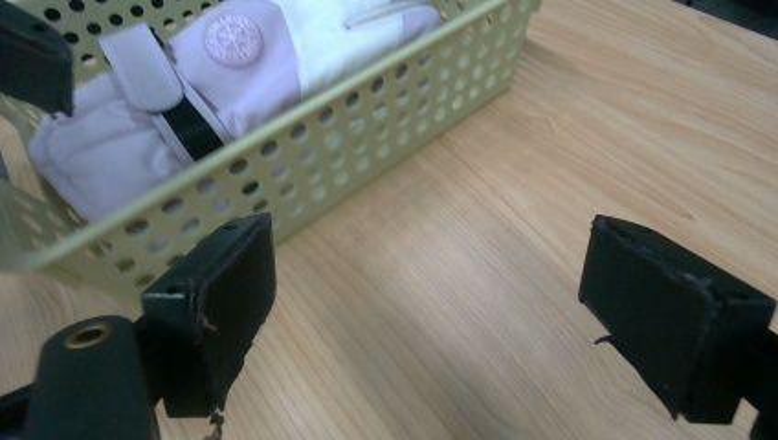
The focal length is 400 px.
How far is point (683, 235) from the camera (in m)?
0.214
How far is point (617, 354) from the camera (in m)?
0.184
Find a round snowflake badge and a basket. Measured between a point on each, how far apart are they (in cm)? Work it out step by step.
Round snowflake badge: at (233, 33), depth ≈ 21.2 cm
Basket: at (287, 171), depth ≈ 18.6 cm
Offset in the image plane ≈ 8.4 cm
Depth offset = 21.2 - 18.6 = 2.6 cm
Straight-line distance = sqrt(offset in the image plane^2 + depth offset^2) = sqrt(8.4^2 + 2.6^2) = 8.8 cm
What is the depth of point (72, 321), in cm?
20.6
